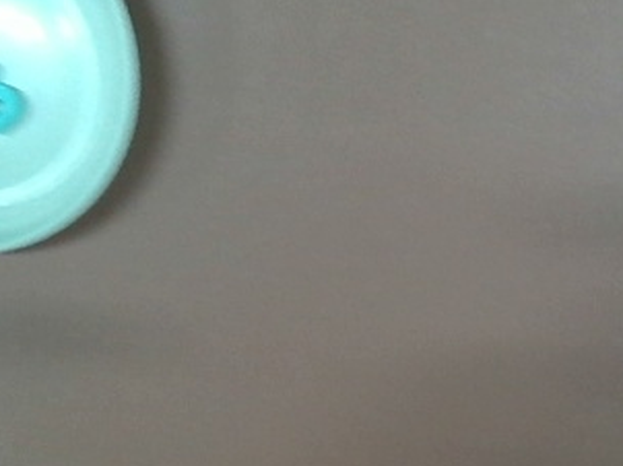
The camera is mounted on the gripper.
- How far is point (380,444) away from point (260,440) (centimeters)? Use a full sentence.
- Between point (380,444) and point (260,440), the distance is 7.5 centimeters.
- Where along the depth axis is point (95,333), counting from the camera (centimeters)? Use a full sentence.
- Seen from the camera, point (95,333) lies at a depth of 49.4 centimeters.
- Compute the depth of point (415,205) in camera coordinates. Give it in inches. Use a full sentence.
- From where the picture was taken, point (415,205) is about 18.5 inches away.
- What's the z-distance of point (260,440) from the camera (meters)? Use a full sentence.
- The z-distance from the camera to point (260,440) is 0.501 meters.
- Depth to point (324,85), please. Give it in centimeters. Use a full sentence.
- The distance between the lens and point (324,85) is 46.3 centimeters.
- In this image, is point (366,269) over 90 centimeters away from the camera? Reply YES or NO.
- NO
